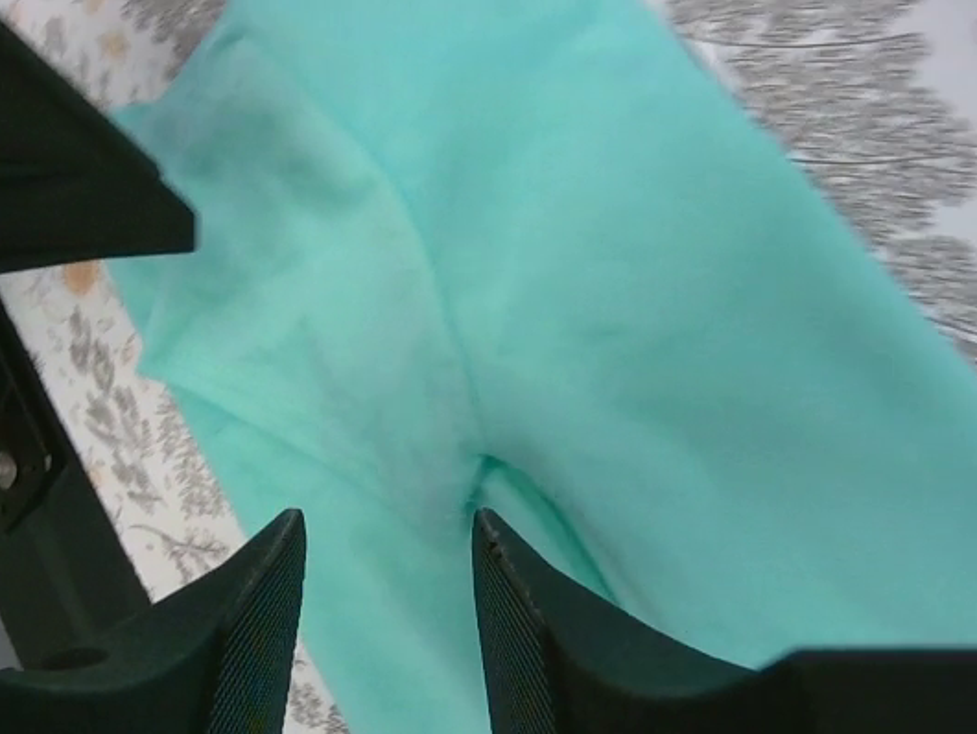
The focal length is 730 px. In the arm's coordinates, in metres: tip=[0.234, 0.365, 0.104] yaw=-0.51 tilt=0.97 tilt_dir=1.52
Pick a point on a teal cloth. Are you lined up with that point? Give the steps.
Teal cloth: pixel (509, 268)
Spot straight below the gripper: (533, 489)
Offset right in the image ≈ -0.008 m
Offset up in the image ≈ 0.065 m
Image right, in the arm's axes = (cos(yaw), sin(yaw)) = (cos(-0.51), sin(-0.51)) = (0.873, -0.488)
Image up, in the arm's axes = (-sin(yaw), cos(yaw)) = (0.488, 0.873)
Move = offset right * image right + offset up * image up = -0.008 * (0.873, -0.488) + 0.065 * (0.488, 0.873) = (0.025, 0.061) m
New position = tip + move = (0.234, 0.365) + (0.025, 0.061) = (0.259, 0.426) m
Length of the move = sqrt(0.025^2 + 0.061^2) = 0.066 m
Lined up (within 0.02 m)? 0.066 >= 0.02, so no
